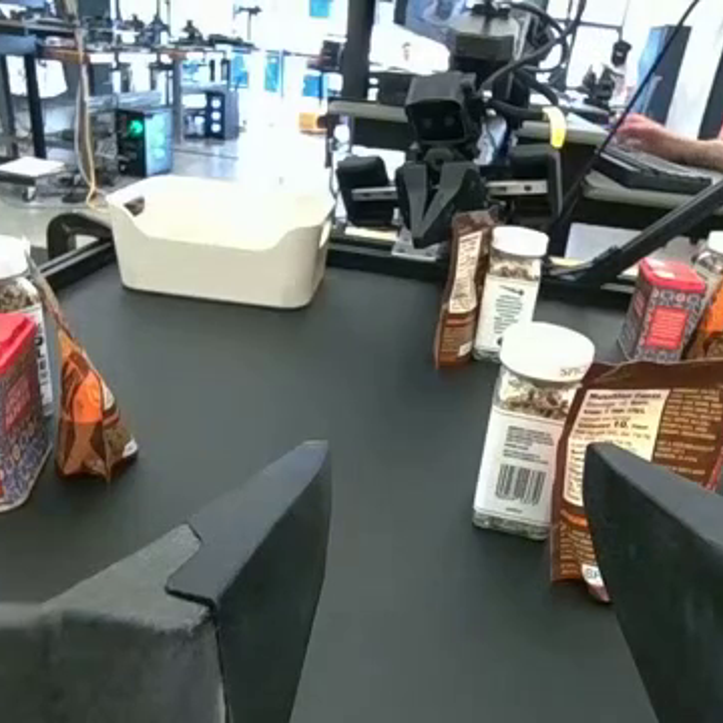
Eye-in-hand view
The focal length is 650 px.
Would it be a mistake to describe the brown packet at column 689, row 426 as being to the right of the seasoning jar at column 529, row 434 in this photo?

no

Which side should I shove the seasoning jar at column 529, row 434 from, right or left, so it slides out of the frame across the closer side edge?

left

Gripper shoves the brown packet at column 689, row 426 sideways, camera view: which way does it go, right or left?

right

